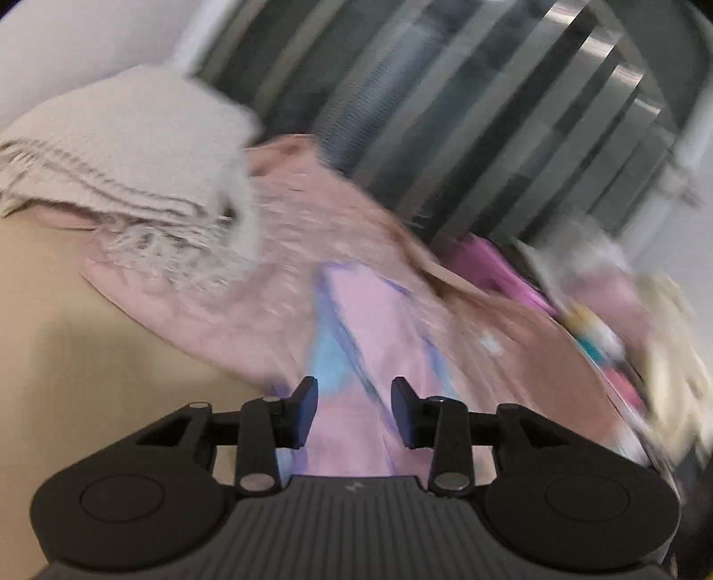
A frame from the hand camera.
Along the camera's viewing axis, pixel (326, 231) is 55 cm out.
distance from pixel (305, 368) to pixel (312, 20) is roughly 65 cm
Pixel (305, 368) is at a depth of 28 cm.
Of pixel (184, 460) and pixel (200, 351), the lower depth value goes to pixel (184, 460).
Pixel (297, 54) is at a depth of 52 cm.
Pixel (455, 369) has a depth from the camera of 44 cm.
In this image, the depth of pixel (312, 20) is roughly 48 cm.
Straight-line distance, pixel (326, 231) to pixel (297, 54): 38 cm.
